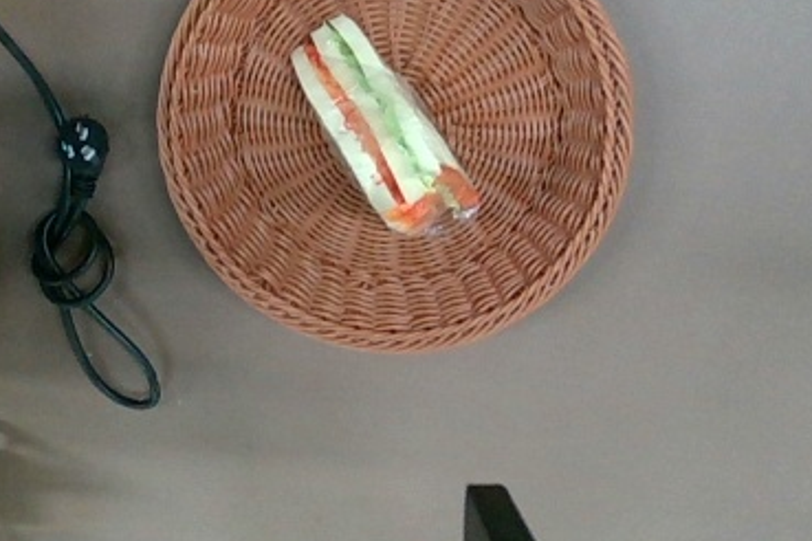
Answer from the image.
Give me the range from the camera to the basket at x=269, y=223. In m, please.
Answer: 0.592
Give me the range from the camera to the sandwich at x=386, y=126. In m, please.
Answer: 0.484
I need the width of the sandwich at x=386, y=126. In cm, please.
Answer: 5.3
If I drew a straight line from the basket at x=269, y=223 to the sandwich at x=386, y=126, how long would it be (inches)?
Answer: 5.7
